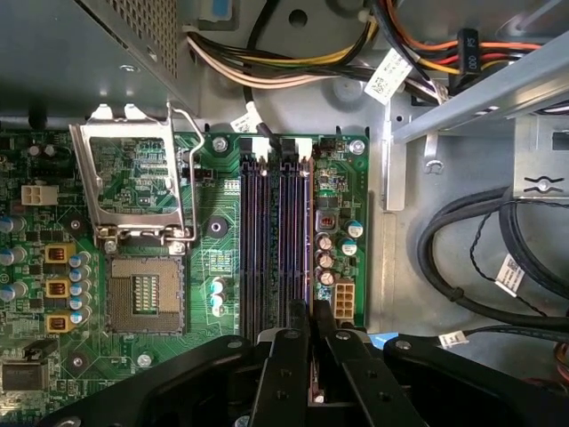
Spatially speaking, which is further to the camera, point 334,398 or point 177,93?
point 177,93

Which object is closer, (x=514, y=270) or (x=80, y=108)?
(x=80, y=108)

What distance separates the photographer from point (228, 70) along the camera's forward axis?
17.4cm

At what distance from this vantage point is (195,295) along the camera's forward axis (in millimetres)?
188

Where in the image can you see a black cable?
[524, 244]

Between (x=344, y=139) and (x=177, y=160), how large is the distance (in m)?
0.086

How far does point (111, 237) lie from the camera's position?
0.592ft

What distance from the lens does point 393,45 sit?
0.471ft

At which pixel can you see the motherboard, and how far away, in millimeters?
[214, 258], 187 millimeters

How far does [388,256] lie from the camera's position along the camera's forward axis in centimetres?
20.2

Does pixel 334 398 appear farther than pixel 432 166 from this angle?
No

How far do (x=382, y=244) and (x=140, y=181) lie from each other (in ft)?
0.448

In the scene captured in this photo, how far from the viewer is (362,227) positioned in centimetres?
18.1

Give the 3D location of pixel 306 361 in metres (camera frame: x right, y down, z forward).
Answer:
(0.006, 0.042, 0.102)

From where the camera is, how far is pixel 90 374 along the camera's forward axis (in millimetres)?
189

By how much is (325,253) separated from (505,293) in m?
0.112

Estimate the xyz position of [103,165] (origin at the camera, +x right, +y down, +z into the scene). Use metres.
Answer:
(-0.094, -0.027, 0.181)

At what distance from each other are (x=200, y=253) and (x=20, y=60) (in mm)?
110

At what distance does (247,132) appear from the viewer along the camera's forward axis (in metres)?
0.182
